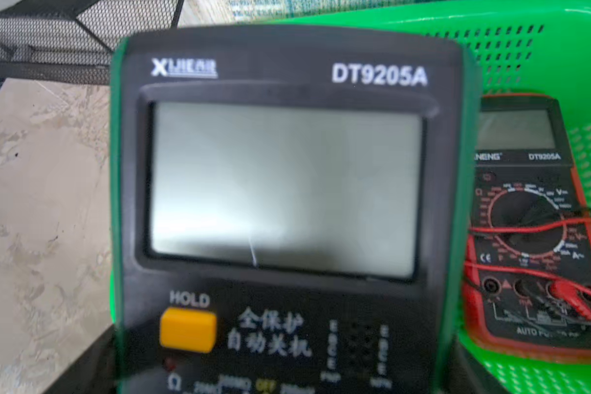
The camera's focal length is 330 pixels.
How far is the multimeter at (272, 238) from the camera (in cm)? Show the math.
True size: about 7.0 cm
Edge pixels: (113, 238), (465, 238)
Size in the image = 465 - 113 = 352 px
Depth = focal length * true size / size in the image = 330 * 7.0 / 352 = 6.6 cm
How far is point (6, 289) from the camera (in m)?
0.374
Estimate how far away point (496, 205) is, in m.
0.250
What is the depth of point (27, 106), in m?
0.490
